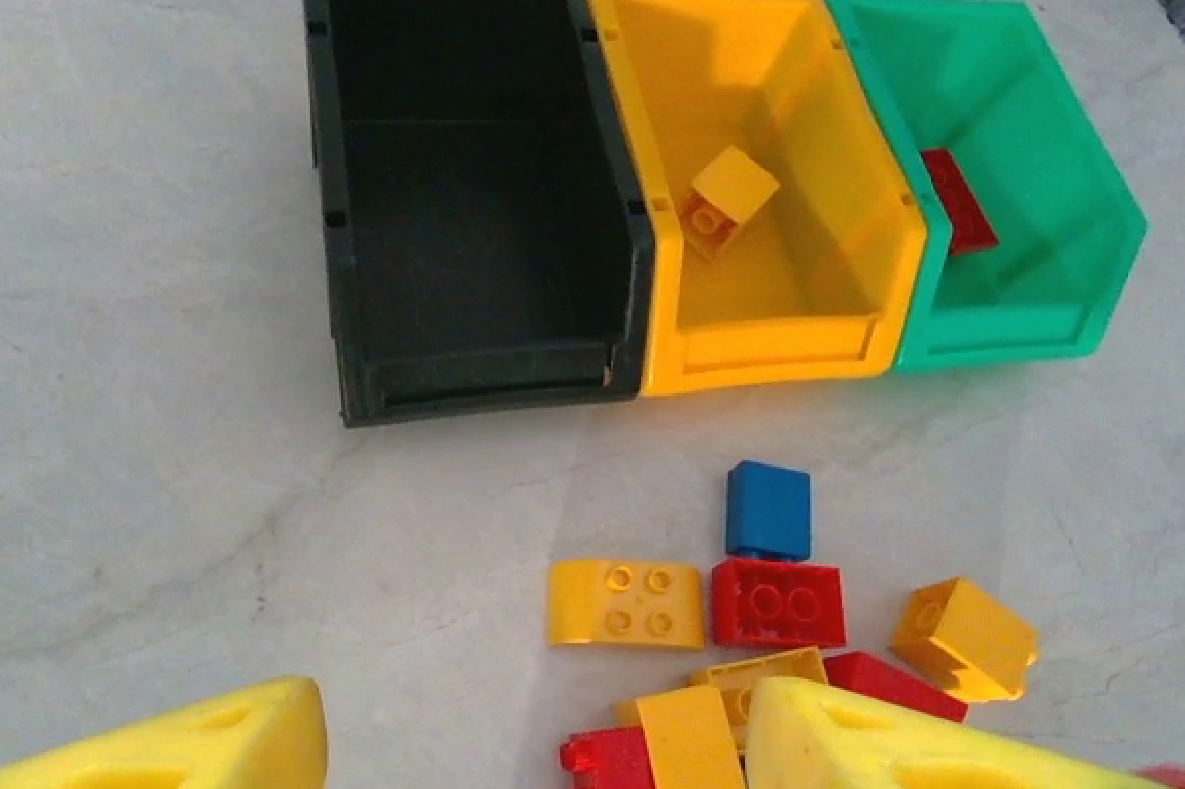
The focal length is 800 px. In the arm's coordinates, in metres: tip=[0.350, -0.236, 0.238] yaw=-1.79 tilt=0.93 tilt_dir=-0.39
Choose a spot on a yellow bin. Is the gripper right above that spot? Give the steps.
Yellow bin: at (765, 345)
Spot straight below the gripper: (398, 778)
Offset right in the image ≈ 0.139 m
Offset up in the image ≈ 0.166 m
Image right, in the arm's axes = (cos(yaw), sin(yaw)) = (cos(-1.79), sin(-1.79)) = (-0.217, -0.976)
Image up, in the arm's axes = (-sin(yaw), cos(yaw)) = (0.976, -0.217)
Move = offset right × image right + offset up × image up = 0.139 × (-0.217, -0.976) + 0.166 × (0.976, -0.217) = (0.132, -0.172) m
Goal = tip + move = (0.350, -0.236) + (0.132, -0.172) = (0.482, -0.408) m
Length of the move = √(0.132² + (-0.172)²) = 0.217 m
Lined up (within 0.02 m)? 0.217 ≥ 0.02, so no
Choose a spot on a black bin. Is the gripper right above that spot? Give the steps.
Black bin: at (481, 368)
Spot straight below the gripper: (398, 778)
Offset right in the image ≈ 0.020 m
Offset up in the image ≈ 0.146 m
Image right, in the arm's axes = (cos(yaw), sin(yaw)) = (cos(-1.79), sin(-1.79)) = (-0.217, -0.976)
Image up, in the arm's axes = (-sin(yaw), cos(yaw)) = (0.976, -0.217)
Move = offset right × image right + offset up × image up = 0.020 × (-0.217, -0.976) + 0.146 × (0.976, -0.217) = (0.138, -0.051) m
Goal = tip + move = (0.350, -0.236) + (0.138, -0.051) = (0.488, -0.287) m
Length of the move = √(0.138² + (-0.051)²) = 0.147 m
Lined up (within 0.02 m)? 0.147 ≥ 0.02, so no
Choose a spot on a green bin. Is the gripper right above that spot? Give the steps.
Green bin: at (999, 329)
Spot straight below the gripper: (398, 778)
Offset right in the image ≈ 0.261 m
Offset up in the image ≈ 0.189 m
Image right, in the arm's axes = (cos(yaw), sin(yaw)) = (cos(-1.79), sin(-1.79)) = (-0.217, -0.976)
Image up, in the arm's axes = (-sin(yaw), cos(yaw)) = (0.976, -0.217)
Move = offset right × image right + offset up × image up = 0.261 × (-0.217, -0.976) + 0.189 × (0.976, -0.217) = (0.128, -0.296) m
Goal = tip + move = (0.350, -0.236) + (0.128, -0.296) = (0.478, -0.532) m
Length of the move = √(0.128² + (-0.296)²) = 0.322 m
Lined up (within 0.02 m)? 0.322 ≥ 0.02, so no
